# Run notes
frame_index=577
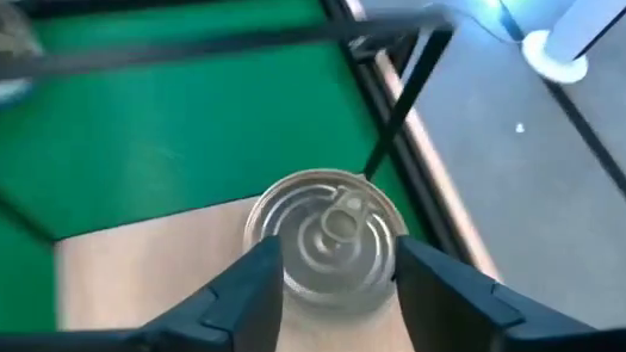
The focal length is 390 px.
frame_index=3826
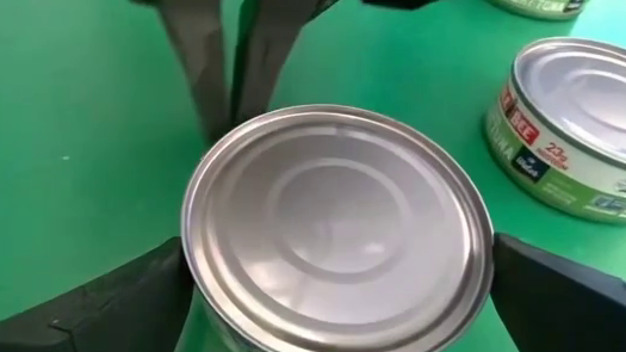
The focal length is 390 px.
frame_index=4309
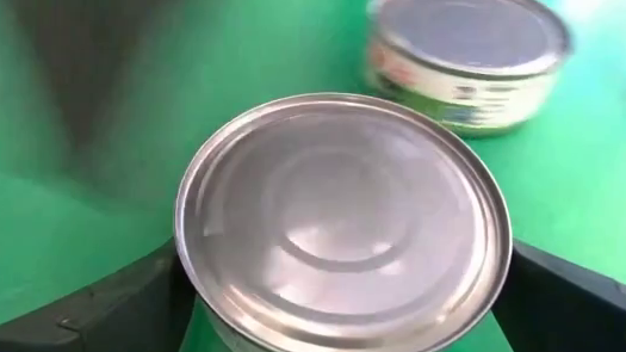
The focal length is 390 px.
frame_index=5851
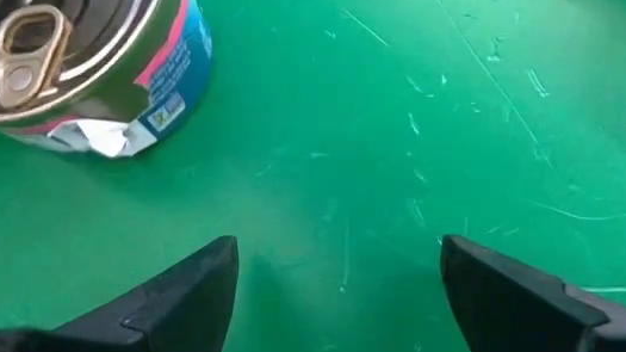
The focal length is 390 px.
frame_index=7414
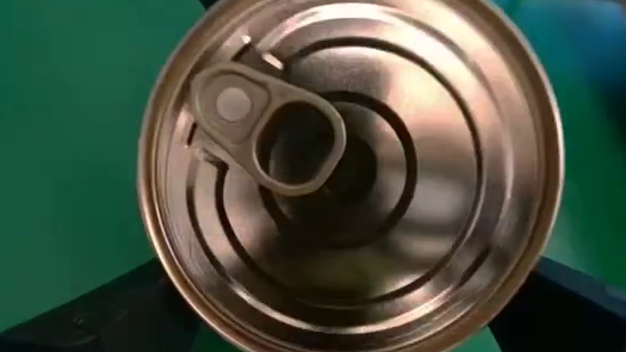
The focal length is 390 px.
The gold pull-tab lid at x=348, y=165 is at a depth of eighty-seven millimetres.
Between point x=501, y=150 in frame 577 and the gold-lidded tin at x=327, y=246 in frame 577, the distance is one thousand four hundred forty-two millimetres.
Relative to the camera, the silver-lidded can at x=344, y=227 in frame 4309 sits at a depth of ninety-six millimetres.
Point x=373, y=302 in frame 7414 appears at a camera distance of eighty-four millimetres.
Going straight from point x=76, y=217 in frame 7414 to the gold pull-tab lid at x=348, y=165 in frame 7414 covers one hundred five millimetres.
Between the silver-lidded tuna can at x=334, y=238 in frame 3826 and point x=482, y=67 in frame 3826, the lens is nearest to the silver-lidded tuna can at x=334, y=238 in frame 3826.
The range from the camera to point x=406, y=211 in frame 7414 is eighty-six millimetres.
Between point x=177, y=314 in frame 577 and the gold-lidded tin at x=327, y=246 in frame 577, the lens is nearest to point x=177, y=314 in frame 577.
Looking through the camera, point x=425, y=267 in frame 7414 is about eighty-five millimetres away.
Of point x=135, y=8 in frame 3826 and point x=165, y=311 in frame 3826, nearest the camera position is point x=165, y=311 in frame 3826.
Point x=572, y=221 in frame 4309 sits one hundred forty-three millimetres from the camera.
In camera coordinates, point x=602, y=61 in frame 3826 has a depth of one hundred seventy-five millimetres.
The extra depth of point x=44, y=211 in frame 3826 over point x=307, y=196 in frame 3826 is thirty-three millimetres.
